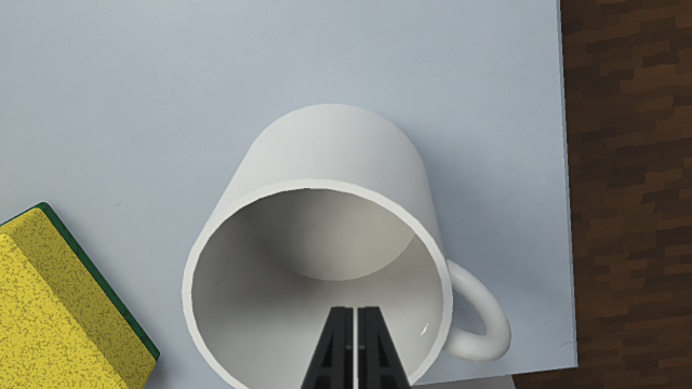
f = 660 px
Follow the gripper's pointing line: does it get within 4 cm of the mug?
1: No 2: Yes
1
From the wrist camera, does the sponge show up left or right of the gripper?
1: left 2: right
1
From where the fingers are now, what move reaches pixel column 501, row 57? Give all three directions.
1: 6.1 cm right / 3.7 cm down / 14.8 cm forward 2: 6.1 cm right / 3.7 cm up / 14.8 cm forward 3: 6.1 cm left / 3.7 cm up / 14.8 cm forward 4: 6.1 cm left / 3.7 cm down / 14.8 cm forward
2
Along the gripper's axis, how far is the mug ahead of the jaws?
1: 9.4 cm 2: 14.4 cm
2
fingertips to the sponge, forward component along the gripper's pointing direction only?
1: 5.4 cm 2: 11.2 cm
2
